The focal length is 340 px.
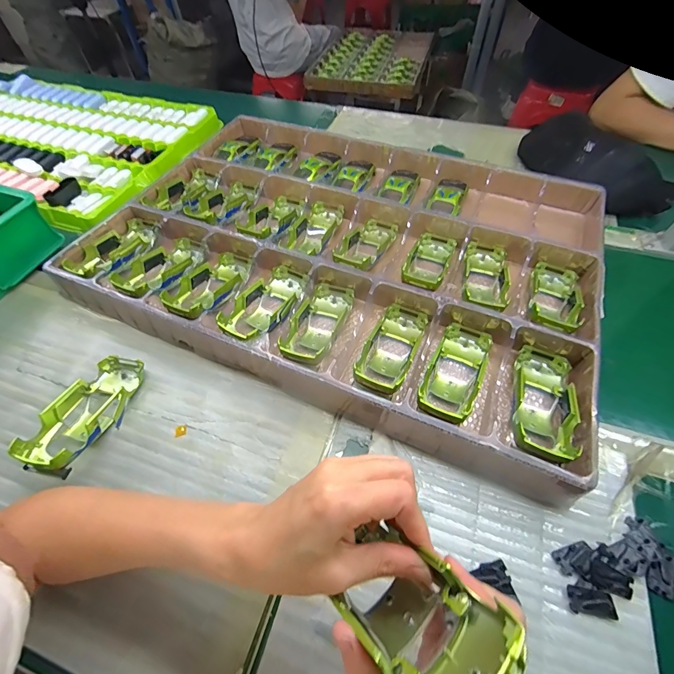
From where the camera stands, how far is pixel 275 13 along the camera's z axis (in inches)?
58.40

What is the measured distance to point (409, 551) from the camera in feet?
0.600

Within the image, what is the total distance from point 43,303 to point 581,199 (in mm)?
794

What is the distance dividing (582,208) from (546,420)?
0.378m

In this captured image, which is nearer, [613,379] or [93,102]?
[613,379]

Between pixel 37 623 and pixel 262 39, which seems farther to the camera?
pixel 262 39

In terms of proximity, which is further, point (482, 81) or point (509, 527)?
point (482, 81)

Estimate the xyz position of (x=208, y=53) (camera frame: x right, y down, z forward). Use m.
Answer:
(-0.745, -1.641, 1.977)

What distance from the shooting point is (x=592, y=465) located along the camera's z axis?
11.15 inches

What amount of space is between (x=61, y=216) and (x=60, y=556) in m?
0.567

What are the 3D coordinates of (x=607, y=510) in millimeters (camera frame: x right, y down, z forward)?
(242, 156, 306)

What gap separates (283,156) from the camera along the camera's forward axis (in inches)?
24.05

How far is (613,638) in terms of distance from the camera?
0.257 meters

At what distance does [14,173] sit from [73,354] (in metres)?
0.459

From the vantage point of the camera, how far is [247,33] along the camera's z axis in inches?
62.23

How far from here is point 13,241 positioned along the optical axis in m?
0.459

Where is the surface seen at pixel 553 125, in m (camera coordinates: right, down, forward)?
(0.382, -0.373, 0.602)

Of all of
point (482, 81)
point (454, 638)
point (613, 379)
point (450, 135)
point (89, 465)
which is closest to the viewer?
point (454, 638)

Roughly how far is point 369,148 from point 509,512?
1.891 ft

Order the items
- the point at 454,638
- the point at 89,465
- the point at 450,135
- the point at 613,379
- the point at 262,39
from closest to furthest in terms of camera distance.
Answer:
1. the point at 454,638
2. the point at 89,465
3. the point at 613,379
4. the point at 450,135
5. the point at 262,39

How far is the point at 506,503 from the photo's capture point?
311 mm

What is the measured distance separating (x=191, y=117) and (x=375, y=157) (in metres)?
0.422

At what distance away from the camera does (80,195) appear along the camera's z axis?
588 mm
